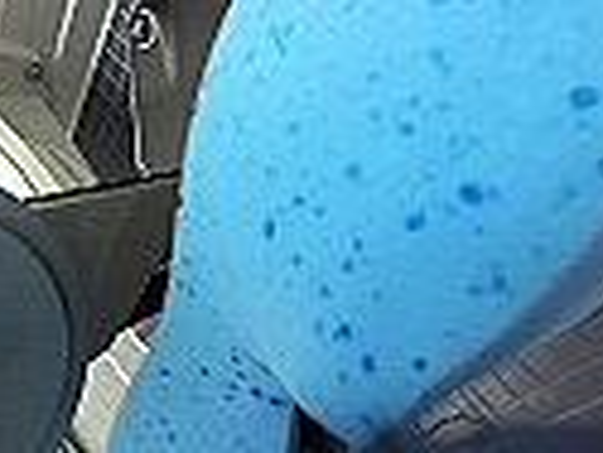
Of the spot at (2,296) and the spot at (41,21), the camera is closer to the spot at (2,296).
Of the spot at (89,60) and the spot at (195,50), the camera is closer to the spot at (195,50).
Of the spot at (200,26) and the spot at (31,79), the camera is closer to the spot at (200,26).
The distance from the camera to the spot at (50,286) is 14.3 centimeters.
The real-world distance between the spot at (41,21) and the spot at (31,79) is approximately 12.7 centimeters.
